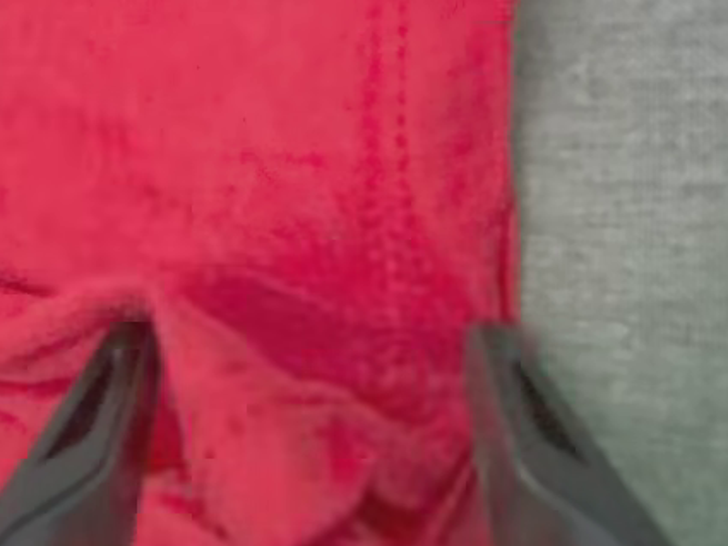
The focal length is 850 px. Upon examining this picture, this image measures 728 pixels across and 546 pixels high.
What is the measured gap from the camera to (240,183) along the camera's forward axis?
109 millimetres

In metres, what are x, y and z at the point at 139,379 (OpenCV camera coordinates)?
(-0.027, 0.012, 0.097)

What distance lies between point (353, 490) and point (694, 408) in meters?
0.041

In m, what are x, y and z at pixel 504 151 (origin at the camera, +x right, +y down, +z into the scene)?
(0.017, -0.015, 0.102)

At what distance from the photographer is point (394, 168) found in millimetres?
102

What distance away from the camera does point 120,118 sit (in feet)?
0.383

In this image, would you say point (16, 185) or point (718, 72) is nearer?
point (718, 72)

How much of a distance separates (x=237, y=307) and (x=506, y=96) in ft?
0.142

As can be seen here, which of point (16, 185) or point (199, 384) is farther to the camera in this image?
point (16, 185)

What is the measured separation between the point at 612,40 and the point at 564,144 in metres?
0.013

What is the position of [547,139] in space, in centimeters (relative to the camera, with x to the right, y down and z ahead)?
(2.2, -1.6, 10.4)

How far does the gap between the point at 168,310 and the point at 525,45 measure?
0.056m

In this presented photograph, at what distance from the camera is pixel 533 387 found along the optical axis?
0.094 m

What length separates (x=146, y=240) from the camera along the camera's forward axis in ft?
0.376

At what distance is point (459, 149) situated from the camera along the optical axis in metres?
0.101

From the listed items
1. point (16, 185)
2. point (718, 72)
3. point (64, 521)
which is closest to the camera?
point (64, 521)

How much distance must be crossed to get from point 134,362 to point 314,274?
25 mm

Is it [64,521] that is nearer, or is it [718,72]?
[64,521]

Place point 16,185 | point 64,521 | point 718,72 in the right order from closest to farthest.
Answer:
point 64,521, point 718,72, point 16,185

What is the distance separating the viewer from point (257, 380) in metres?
0.104

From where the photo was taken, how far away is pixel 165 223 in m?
0.113

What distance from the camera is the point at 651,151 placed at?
10.1 cm
